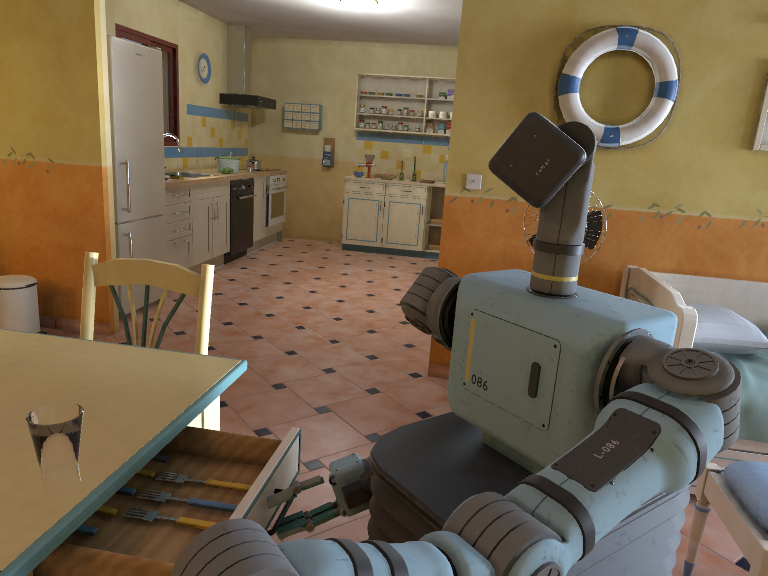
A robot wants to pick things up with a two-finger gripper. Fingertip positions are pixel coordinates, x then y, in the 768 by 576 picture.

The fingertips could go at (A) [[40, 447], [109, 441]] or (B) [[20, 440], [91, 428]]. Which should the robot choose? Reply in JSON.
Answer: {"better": "B", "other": "finger_hits_object"}

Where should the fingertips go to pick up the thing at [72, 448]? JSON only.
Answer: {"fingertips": [[19, 438], [92, 426]]}

